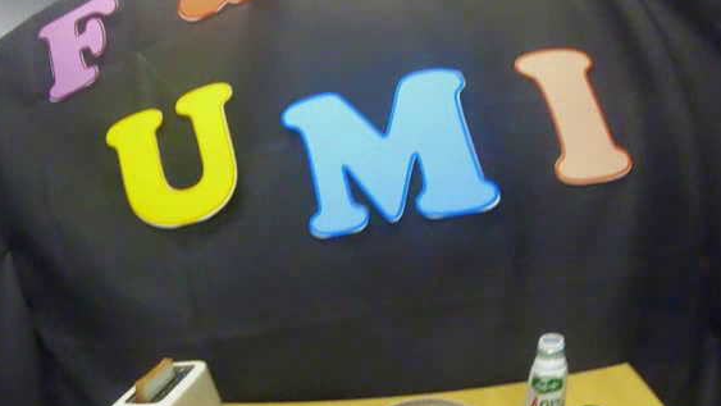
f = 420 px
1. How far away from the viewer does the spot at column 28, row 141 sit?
84.8 cm
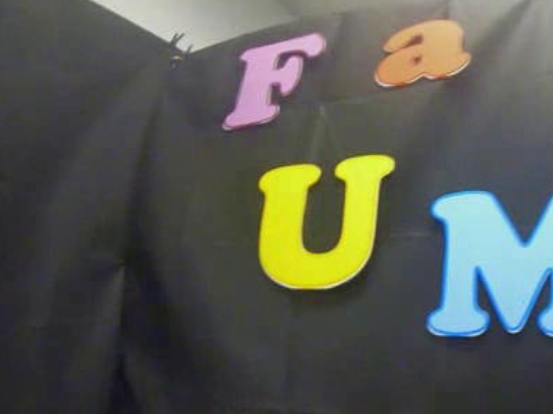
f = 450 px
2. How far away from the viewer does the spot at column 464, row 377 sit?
67.8 cm
